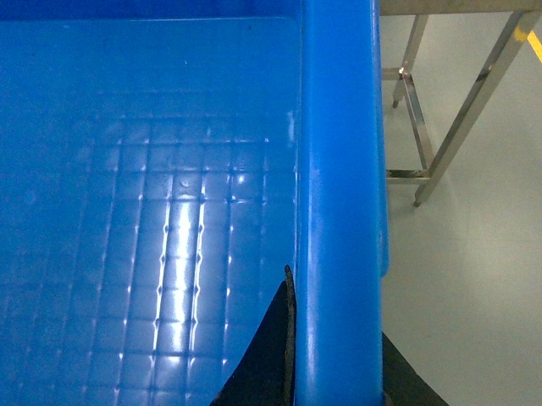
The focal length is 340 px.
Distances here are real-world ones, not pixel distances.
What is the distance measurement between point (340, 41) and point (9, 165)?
0.909ft

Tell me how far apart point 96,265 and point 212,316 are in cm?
8.7

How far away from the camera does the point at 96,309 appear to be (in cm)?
22.2

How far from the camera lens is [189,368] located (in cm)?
21.0

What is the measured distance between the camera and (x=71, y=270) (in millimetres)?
230

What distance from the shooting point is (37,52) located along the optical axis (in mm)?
268

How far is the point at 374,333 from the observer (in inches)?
2.50

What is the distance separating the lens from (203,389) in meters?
0.21

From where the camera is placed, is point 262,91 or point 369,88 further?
point 262,91

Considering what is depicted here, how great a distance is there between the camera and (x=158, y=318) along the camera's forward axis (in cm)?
22.0

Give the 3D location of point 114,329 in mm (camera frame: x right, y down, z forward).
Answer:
(-106, 78, 219)

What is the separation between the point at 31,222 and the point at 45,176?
0.04m

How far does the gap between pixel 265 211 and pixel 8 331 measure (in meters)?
0.19

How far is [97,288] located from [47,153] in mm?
113

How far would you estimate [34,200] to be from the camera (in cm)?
24.7

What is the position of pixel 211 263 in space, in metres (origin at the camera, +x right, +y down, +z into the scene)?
(-0.044, 0.036, 0.226)

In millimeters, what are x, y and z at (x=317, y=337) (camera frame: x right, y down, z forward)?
(8, 25, 66)

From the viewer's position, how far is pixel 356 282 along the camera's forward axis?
0.218ft

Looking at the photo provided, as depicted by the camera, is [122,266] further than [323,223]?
Yes

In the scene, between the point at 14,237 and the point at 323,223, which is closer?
the point at 323,223

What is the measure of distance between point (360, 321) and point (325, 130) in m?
0.04
